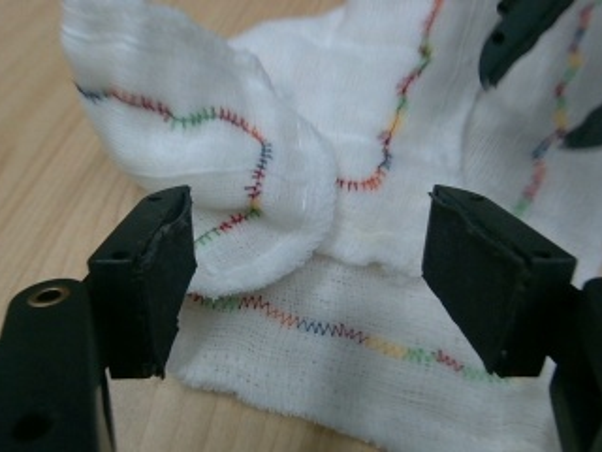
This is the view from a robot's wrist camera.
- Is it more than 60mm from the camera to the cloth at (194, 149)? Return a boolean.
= true
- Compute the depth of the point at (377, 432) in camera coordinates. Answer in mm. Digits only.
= 127
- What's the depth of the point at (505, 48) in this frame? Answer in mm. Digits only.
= 117
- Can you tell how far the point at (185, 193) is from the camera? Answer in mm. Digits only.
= 99
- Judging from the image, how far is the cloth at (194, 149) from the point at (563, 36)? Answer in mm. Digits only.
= 176
